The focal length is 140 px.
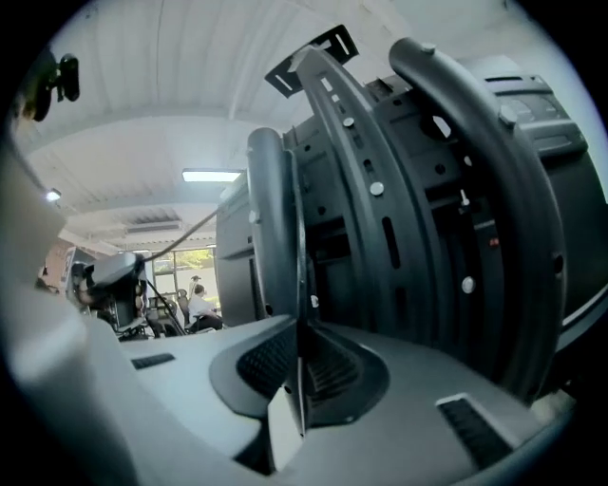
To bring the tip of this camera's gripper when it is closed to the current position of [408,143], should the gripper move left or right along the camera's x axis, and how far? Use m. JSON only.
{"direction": "right", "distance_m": 0.120}

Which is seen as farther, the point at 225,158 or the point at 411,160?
the point at 225,158

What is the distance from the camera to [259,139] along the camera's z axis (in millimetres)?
148

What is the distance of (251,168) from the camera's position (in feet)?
0.476

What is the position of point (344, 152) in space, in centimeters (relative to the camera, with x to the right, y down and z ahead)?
(5.1, -10.8, 15.5)

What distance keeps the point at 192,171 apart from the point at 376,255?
199.4 centimetres

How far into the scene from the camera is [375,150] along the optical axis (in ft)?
0.443

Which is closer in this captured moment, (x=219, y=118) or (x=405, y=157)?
(x=405, y=157)

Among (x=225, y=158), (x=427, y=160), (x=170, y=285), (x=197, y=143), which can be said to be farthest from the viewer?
(x=170, y=285)

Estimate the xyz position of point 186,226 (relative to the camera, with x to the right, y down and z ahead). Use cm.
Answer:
(-326.1, -40.8, 342.3)

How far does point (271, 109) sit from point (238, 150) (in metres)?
0.757

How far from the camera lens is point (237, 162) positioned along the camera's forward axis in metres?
2.008

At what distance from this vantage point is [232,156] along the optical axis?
1843 mm

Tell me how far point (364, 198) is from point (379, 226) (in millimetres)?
34

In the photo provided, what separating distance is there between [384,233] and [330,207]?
6.8 cm

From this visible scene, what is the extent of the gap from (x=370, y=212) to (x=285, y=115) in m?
1.980

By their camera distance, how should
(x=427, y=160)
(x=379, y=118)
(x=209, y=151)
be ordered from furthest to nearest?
1. (x=209, y=151)
2. (x=379, y=118)
3. (x=427, y=160)

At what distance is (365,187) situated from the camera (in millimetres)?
143

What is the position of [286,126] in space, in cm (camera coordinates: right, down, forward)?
(-19.4, -139.9, 148.9)

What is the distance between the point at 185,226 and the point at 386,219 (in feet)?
15.186

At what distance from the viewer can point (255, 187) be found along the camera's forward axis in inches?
5.57

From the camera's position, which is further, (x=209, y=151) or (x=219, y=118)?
(x=209, y=151)

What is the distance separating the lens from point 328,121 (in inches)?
6.59

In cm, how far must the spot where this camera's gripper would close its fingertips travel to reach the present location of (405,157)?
18.1

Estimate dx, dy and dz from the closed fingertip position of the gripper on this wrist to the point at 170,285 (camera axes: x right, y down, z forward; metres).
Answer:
(-4.678, 1.531, 3.839)

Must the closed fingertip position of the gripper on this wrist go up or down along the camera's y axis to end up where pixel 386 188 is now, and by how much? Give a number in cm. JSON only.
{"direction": "up", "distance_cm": 10.7}

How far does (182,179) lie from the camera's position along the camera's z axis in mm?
1925
